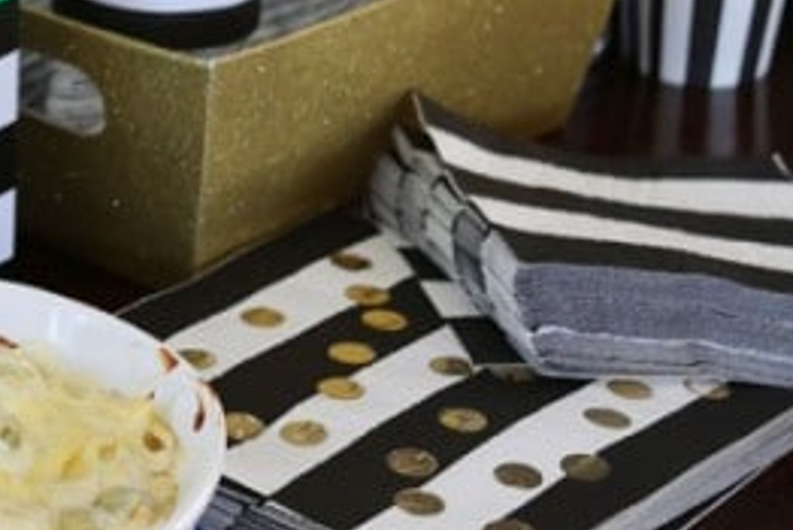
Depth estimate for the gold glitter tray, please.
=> 1.42 m.
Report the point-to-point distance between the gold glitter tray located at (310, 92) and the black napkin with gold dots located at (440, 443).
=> 0.14 m.
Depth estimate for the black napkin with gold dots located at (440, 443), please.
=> 1.31 m.
